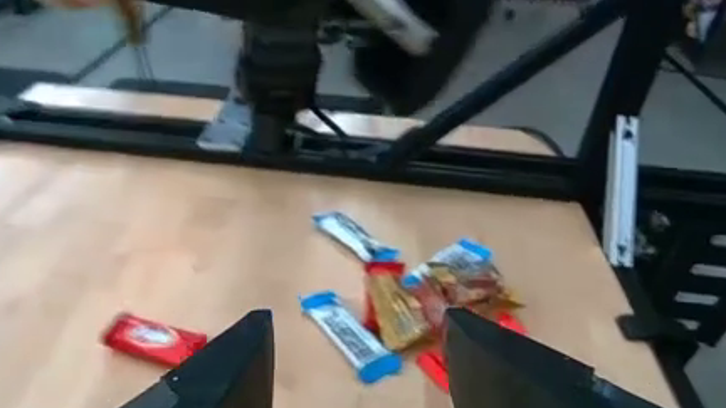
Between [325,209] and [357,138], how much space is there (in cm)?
13.9

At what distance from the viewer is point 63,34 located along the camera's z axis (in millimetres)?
3591

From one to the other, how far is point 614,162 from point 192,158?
459mm

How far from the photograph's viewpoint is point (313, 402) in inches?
14.72

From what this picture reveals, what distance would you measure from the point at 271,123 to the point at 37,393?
377 mm

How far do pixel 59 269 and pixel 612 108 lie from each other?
0.558 meters

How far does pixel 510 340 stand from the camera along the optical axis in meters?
0.091

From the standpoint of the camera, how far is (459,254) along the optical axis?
1.710ft

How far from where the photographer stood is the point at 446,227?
1.889 feet

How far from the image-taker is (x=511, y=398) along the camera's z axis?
0.077 m

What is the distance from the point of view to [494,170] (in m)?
0.662

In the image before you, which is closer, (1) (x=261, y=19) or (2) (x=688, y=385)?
(1) (x=261, y=19)

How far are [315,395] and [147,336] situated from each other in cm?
13.4

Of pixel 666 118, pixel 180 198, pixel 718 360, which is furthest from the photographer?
pixel 666 118

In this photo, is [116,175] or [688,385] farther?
[116,175]

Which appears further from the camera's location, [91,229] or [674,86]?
[674,86]

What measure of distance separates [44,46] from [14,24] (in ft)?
1.783

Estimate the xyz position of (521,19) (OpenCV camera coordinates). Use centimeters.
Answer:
(123.4, -145.2, 457.6)

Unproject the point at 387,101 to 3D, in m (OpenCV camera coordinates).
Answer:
(0.009, -0.041, 0.224)

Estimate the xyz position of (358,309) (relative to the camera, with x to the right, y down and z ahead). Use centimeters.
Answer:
(-0.5, 9.0, 45.8)

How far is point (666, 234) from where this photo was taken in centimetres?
65.7

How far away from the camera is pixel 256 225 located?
54.4 cm

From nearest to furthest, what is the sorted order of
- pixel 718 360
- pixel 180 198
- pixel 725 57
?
pixel 180 198 < pixel 718 360 < pixel 725 57
